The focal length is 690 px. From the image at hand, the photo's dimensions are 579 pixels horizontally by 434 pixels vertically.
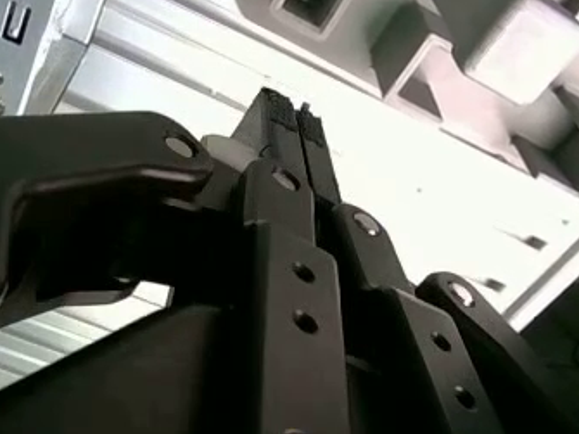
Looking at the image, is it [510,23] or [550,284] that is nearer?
[510,23]

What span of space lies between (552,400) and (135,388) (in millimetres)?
72

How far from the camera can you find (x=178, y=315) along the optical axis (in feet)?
0.293

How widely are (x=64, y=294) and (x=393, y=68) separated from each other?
262 mm

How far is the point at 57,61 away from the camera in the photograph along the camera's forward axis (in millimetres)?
322

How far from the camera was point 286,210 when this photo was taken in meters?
0.121

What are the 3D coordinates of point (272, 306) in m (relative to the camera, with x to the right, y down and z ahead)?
(-0.002, 0.012, 0.088)

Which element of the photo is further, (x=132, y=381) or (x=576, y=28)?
(x=576, y=28)

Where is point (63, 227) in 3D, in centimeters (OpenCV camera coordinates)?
(-3.4, 0.2, 10.1)

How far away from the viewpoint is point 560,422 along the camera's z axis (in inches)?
4.32

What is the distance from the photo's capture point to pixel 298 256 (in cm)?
10.4

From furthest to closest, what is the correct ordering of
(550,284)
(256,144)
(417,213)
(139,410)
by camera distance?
(550,284), (417,213), (256,144), (139,410)

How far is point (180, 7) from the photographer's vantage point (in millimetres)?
352

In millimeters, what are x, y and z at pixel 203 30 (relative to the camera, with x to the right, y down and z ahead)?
(-45, -96, 359)

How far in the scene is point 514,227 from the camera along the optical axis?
440mm

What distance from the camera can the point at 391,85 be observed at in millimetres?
334

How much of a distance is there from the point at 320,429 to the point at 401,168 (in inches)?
13.71

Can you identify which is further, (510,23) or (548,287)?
(548,287)

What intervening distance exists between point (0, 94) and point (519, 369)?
0.152 metres

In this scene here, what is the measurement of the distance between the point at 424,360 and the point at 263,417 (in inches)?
1.37

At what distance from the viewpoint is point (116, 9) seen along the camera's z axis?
13.80 inches

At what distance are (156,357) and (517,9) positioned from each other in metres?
0.172

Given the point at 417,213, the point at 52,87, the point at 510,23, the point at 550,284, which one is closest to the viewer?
the point at 510,23
